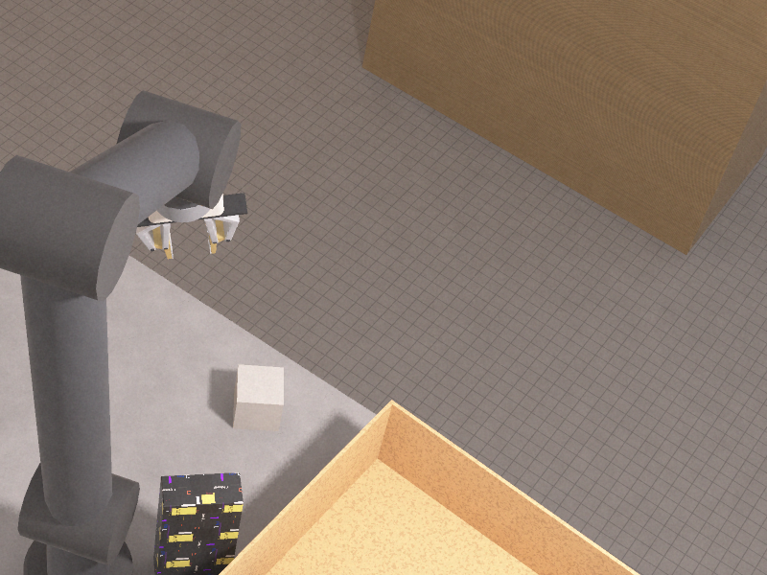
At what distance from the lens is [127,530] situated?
5.735 feet

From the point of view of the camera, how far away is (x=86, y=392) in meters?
1.45

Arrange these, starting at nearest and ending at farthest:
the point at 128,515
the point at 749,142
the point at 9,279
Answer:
1. the point at 128,515
2. the point at 9,279
3. the point at 749,142

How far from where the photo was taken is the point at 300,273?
3363 millimetres

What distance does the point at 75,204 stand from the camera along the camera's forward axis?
125.6 cm

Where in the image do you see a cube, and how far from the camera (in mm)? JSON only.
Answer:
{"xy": [258, 398], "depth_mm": 1965}

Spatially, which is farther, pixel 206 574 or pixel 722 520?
pixel 722 520

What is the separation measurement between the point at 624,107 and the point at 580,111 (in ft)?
0.37

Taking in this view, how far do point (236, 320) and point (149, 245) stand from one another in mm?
1465

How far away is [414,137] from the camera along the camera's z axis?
3.67 metres

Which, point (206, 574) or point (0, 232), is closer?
point (0, 232)

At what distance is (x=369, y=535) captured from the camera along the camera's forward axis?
1929 millimetres

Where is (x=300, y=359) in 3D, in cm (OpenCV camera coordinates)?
(-16.6, 14.5, 321.9)

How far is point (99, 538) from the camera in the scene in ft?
5.49

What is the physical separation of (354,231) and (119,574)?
1.73 m

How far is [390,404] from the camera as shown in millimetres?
1912

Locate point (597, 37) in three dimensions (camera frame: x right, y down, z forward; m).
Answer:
(0.445, -0.518, 3.339)

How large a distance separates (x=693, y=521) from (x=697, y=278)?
2.086ft
